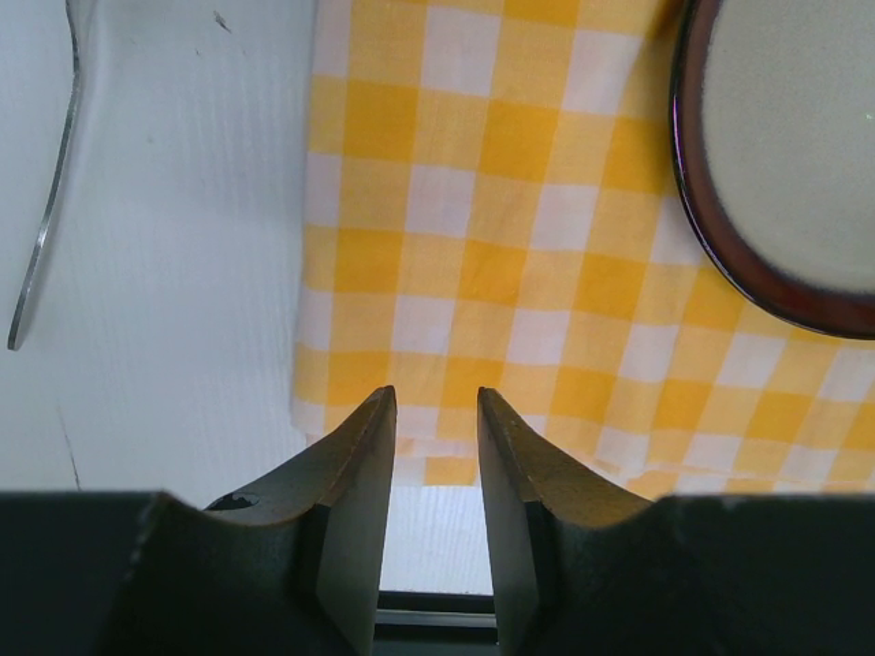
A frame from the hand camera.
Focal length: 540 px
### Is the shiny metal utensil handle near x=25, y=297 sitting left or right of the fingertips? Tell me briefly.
For the shiny metal utensil handle near x=25, y=297, it's left.

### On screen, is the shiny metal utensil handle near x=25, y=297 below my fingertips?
No.

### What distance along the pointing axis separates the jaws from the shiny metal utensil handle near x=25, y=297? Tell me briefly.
About 2.8 inches.

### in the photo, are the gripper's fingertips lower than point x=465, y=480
No.

